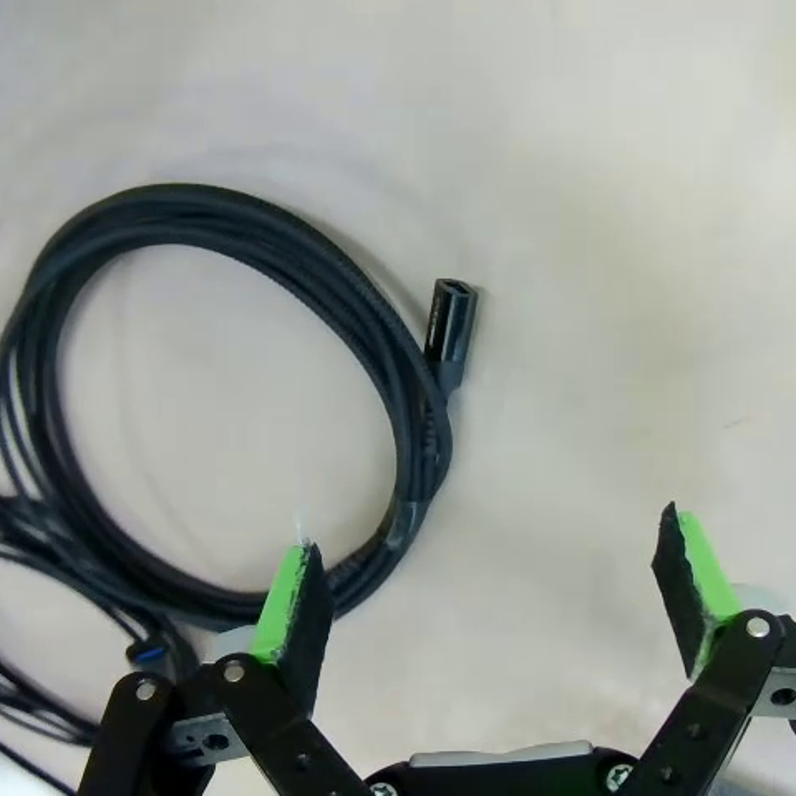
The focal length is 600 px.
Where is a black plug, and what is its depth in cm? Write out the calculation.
Pixel: (451, 324)
Opposite edges: (439, 387), (459, 281)
Size in pixels = √((459 - 439)² + (387 - 281)²) = 108 px
Physical size ≈ 3.3 cm
Distance = focal length × physical size / size in pixels = 600 × 3.3 / 108 = 18.3 cm
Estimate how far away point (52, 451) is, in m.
0.21
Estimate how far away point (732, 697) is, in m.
0.07
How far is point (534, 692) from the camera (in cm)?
25.0
